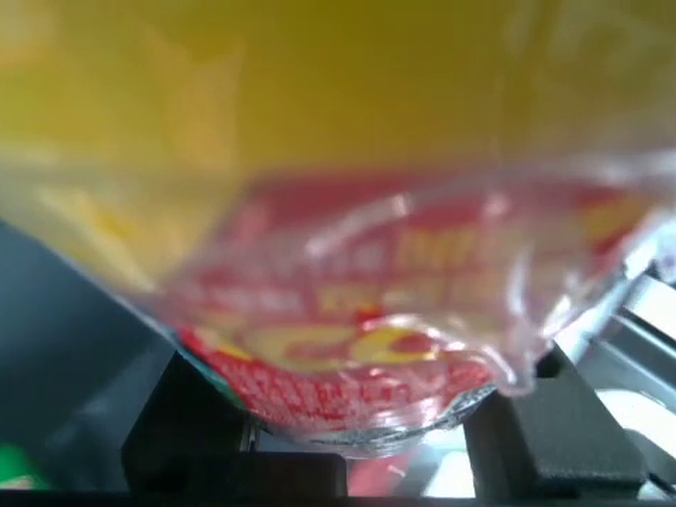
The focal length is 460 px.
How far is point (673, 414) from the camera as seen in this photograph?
0.40m

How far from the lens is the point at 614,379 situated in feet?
1.40

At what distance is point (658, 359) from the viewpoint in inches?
16.59

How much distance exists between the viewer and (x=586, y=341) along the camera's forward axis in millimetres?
445
